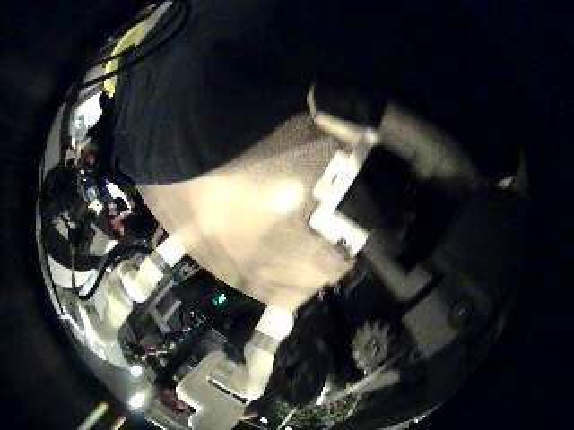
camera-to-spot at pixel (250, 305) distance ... 17 in
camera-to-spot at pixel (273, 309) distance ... 13 in
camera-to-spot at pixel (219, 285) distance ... 17 in
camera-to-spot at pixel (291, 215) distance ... 4 in
